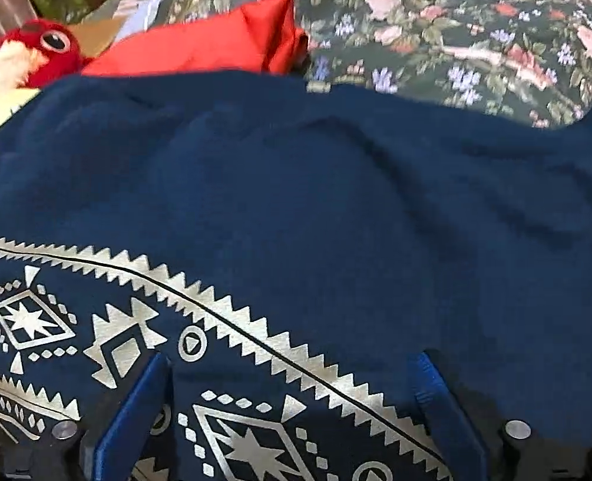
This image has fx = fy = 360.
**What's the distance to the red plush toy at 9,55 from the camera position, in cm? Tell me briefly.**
Estimated at 39.3 centimetres.

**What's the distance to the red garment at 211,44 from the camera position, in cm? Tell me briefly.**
Estimated at 24.1 centimetres.

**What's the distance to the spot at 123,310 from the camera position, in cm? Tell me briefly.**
Estimated at 11.7 centimetres.

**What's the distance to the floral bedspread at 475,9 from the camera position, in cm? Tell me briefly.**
Estimated at 30.8 centimetres.

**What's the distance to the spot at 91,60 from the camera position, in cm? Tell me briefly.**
Estimated at 49.6 centimetres.

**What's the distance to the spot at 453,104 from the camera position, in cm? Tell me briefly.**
Estimated at 20.2 centimetres.

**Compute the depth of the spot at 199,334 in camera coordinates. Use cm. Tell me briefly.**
Depth: 11.2 centimetres.

